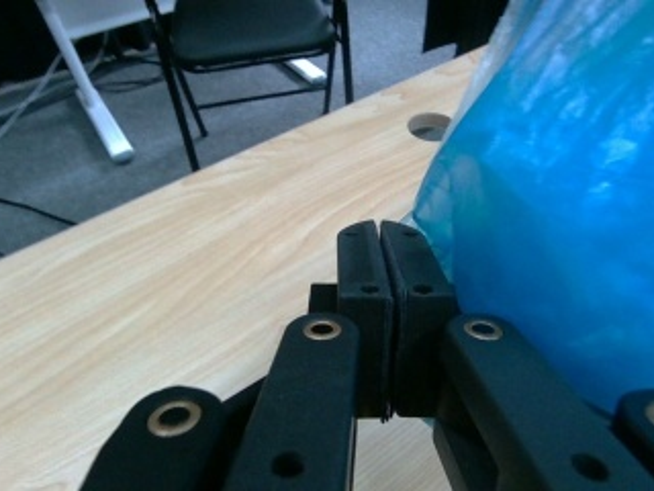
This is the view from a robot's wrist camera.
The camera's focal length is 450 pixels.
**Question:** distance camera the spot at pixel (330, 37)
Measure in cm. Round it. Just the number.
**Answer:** 100

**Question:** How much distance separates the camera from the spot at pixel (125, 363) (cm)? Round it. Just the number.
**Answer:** 28

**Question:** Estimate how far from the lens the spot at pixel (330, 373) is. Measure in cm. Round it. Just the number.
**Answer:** 6

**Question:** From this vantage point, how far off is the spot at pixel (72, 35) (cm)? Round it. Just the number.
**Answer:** 145

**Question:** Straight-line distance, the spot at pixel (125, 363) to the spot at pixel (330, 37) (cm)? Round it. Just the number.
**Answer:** 91

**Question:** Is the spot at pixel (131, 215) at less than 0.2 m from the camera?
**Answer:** No.

